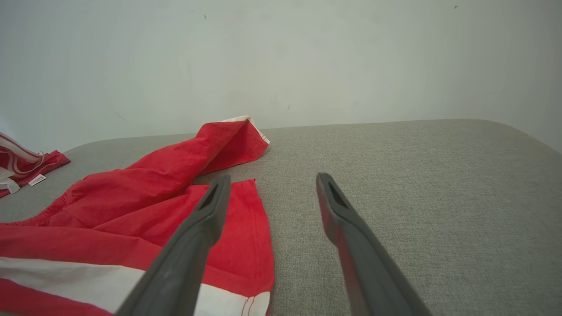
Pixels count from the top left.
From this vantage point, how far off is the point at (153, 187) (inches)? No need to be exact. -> The camera is 9in from the point at (153, 187).
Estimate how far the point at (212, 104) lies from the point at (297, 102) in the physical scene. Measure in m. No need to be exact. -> That's roughly 0.24m.
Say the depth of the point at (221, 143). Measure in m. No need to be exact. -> About 0.27m.
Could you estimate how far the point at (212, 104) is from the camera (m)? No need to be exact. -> Approximately 0.61m.
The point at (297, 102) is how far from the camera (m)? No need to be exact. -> The camera is 0.57m from the point at (297, 102).
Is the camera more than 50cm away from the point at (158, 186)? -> No
